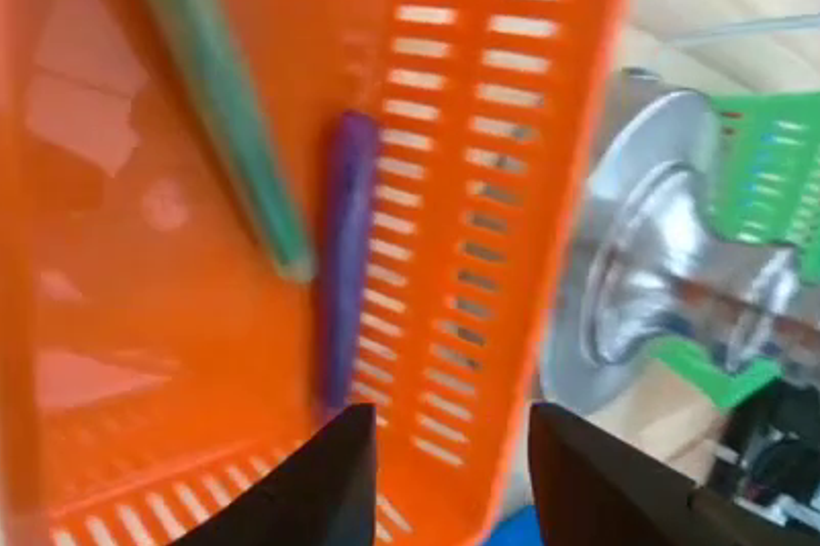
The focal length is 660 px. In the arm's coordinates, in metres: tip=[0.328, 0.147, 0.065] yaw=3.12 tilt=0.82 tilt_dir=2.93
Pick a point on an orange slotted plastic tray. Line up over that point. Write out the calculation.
Orange slotted plastic tray: at (252, 238)
Going straight down, the gripper lands at: (216, 307)
Error right in the image ≈ 0.012 m
Error up in the image ≈ 0.014 m
Image right, in the arm's axes = (cos(yaw), sin(yaw)) = (cos(3.12), sin(3.12)) = (-1.000, 0.022)
Image up, in the arm's axes = (-sin(yaw), cos(yaw)) = (-0.022, -1.000)
Move = error right · image right + error up · image up = 0.012 · (-1.000, 0.022) + 0.014 · (-0.022, -1.000) = (-0.012, -0.014) m
Goal = tip + move = (0.328, 0.147) + (-0.012, -0.014) = (0.316, 0.133) m
Length of the move = √((-0.012)² + (-0.014)²) = 0.018 m
Lined up before moving (within 0.02 m)? 0.018 < 0.02, so yes
